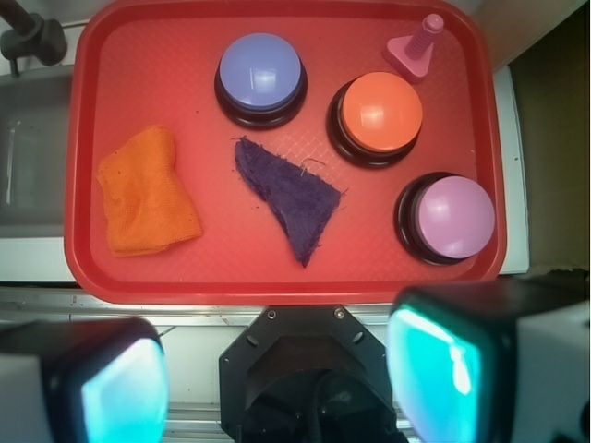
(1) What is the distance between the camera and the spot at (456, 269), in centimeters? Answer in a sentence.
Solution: The depth is 28.8 cm.
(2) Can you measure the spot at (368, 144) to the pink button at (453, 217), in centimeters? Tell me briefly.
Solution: Estimated: 9.5 cm.
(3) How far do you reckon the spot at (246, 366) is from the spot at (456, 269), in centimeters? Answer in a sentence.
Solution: It comes to 21.6 cm.
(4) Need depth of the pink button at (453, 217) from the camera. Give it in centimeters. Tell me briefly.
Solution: Approximately 25.3 cm.
